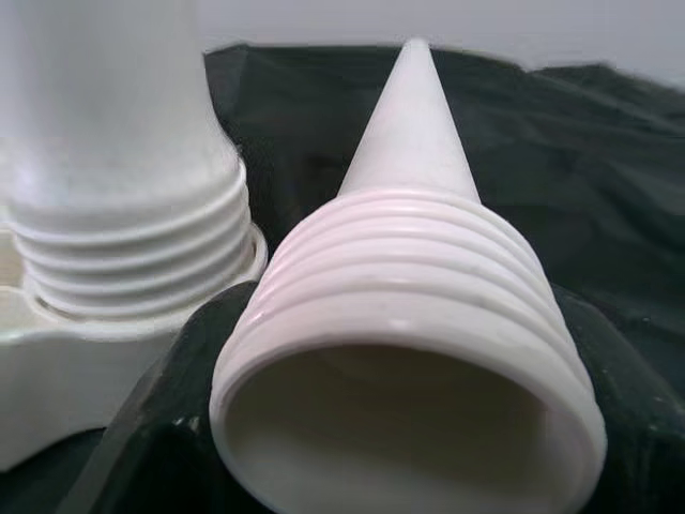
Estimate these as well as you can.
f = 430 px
How far is the spot at (x=387, y=389) from where the picture was taken in m? Answer in JSON.
=> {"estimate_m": 0.075}
Quick one: depth of the spot at (x=627, y=364) in m? Answer in JSON.
=> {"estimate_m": 0.061}
Which has the larger depth value, the spot at (x=615, y=364) or the spot at (x=50, y=339)? Answer in JSON.
=> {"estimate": "spot at (x=50, y=339)"}
camera to the spot at (x=313, y=489) distance pls
(Unit: m) Answer in JSON.
=> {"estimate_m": 0.062}
For this image, is the spot at (x=138, y=134) less than 0.06 m away from the camera? Answer in JSON.
=> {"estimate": false}
What is the depth value of the spot at (x=382, y=222) in m? Answer in JSON.
=> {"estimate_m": 0.059}
